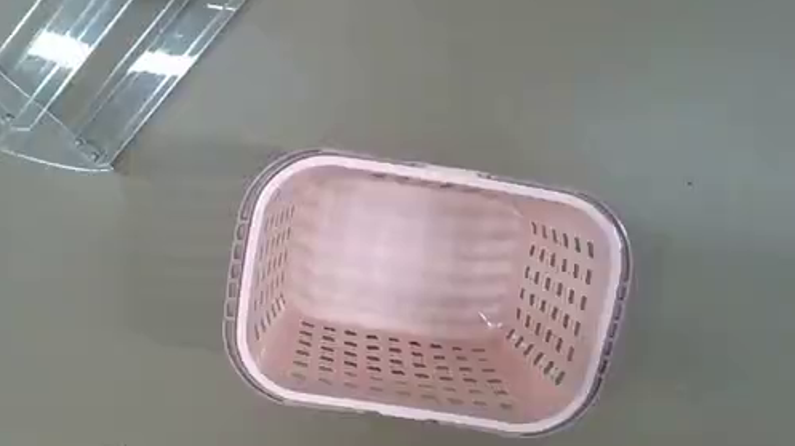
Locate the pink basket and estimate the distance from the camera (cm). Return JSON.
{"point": [559, 301], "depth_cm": 55}

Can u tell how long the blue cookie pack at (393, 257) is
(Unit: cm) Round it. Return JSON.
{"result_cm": null}

